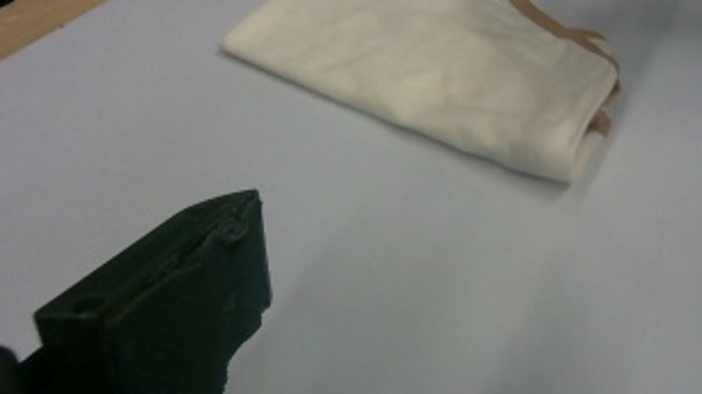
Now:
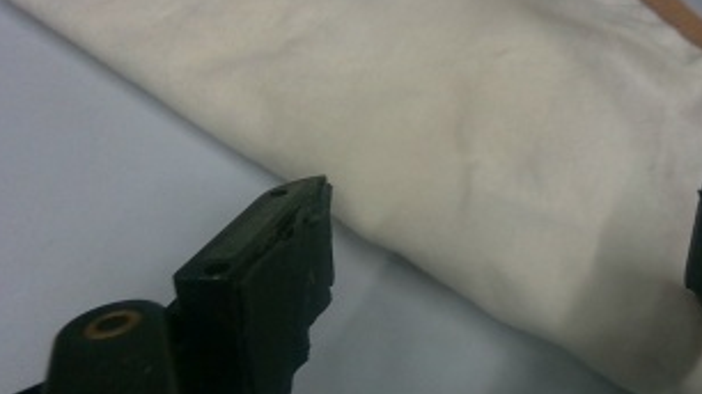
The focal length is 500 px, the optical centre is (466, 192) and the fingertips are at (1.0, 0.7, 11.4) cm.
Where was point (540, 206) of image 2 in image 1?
[481, 106]
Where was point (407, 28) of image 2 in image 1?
[416, 44]
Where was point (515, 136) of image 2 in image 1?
[469, 82]
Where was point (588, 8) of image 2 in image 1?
[504, 27]
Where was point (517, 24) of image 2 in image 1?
[469, 37]
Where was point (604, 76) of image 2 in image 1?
[511, 54]
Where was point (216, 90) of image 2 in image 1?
[331, 77]
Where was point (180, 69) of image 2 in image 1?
[312, 71]
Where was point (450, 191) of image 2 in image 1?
[440, 104]
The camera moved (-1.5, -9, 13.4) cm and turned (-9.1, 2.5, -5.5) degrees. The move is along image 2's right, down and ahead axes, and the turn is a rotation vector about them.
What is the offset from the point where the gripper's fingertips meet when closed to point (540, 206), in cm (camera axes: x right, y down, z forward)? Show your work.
Match in image 1: (481, 106)
Lens distortion: small
With the camera's turn undone = (481, 106) rotated by (9.1, -2.5, 5.5) degrees = (472, 22)
Disparity in y = 22 - 206 = -184 px
Pixels from centre = 22 - 192 = -170 px
Depth = (focal length * move down - pixels from centre * move ahead) / disparity = (500 * (-9) - (-170) * 13.4) / (-184) = (-4500 - (-2278)) / (-184) = -2222 / (-184) = 12.1 cm
Right of the camera = (x - centre x) * depth / focal length = (540 - 466) * 12.1 / 500 = 1.8 cm
Down from the camera = (y - centre y) * depth / focal length = (206 - 192) * 12.1 / 500 = 0.3 cm
Offset = (right, down, depth) - fingertips = (1.8, 0.3, 12.1) - (1.0, 0.7, 11.4) = (0.8, -0.4, 0.7) cm
Would the fingertips close on that exact spot? maybe
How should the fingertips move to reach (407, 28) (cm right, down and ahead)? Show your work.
Match in image 1: (416, 44)
Lens distortion: small
With the camera's turn undone = (416, 44) rotated by (9.1, -2.5, 5.5) degrees = (409, -54)
Disparity in y = -54 - 28 = -82 px
Pixels from centre = -54 - 192 = -246 px
Depth = (focal length * move down - pixels from centre * move ahead) / disparity = (500 * (-9) - (-246) * 13.4) / (-82) = (-4500 - (-3296.4)) / (-82) = -1203.6 / (-82) = 14.7 cm
Right of the camera = (x - centre x) * depth / focal length = (407 - 466) * 14.7 / 500 = -1.7 cm
Down from the camera = (y - centre y) * depth / focal length = (28 - 192) * 14.7 / 500 = -4.8 cm
Offset = (right, down, depth) - fingertips = (-1.7, -4.8, 14.7) - (1.0, 0.7, 11.4) = (-2.7, -5.5, 3.3) cm
Would the fingertips close on that exact spot? no
